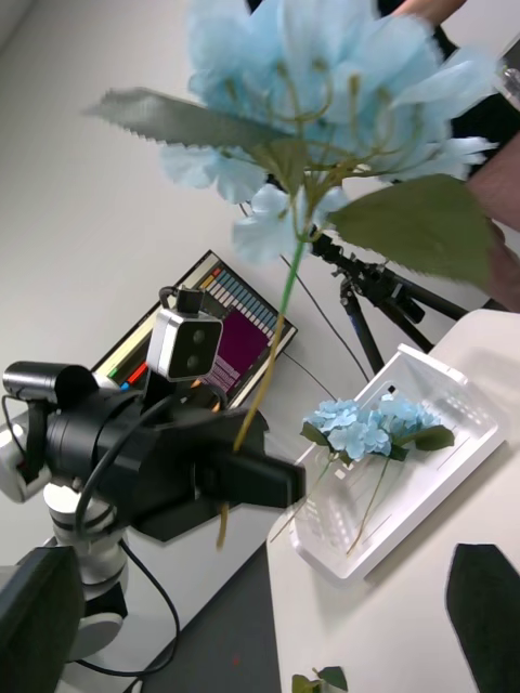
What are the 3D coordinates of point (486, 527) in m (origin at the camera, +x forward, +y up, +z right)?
(0.543, -0.232, 0.300)

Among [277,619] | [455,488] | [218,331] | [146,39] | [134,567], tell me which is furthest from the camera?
[134,567]

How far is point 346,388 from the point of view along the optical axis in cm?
241.5

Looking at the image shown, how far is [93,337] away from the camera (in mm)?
2239

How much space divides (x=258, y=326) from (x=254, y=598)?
4.799 feet

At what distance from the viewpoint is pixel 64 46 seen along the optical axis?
6.926ft

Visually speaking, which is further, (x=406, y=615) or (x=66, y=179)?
(x=66, y=179)

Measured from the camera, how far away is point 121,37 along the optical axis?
2124 millimetres

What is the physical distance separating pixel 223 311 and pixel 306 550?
5.239 ft

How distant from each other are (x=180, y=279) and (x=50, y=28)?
4.641 feet

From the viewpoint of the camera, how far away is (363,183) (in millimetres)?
2277

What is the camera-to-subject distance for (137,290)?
88.38 inches

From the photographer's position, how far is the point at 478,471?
0.618 meters

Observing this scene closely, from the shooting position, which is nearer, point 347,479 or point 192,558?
point 347,479

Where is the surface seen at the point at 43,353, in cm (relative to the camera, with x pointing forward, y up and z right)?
(222.0, -2.9, -110.3)

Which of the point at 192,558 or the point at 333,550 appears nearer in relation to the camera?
the point at 333,550

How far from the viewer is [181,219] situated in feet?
7.346

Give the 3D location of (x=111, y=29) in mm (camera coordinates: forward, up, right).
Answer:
(2116, 1602, -721)

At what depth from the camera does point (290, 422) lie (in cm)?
239.1

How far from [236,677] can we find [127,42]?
3.126m

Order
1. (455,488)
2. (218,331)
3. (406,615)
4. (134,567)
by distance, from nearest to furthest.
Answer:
(218,331)
(406,615)
(455,488)
(134,567)

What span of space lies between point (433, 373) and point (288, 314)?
163.8cm

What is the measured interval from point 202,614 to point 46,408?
9.061ft
